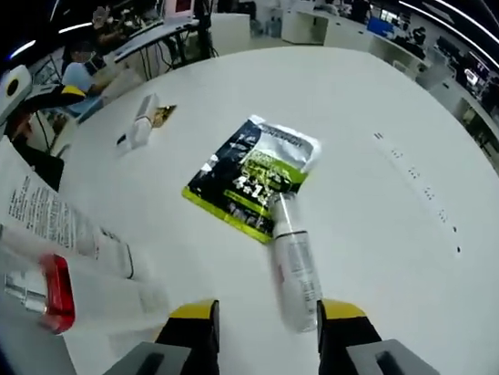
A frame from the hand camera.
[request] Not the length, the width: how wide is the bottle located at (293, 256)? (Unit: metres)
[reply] Best guess: 0.03 metres.
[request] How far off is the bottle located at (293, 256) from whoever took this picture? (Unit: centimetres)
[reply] Close to 15 centimetres.
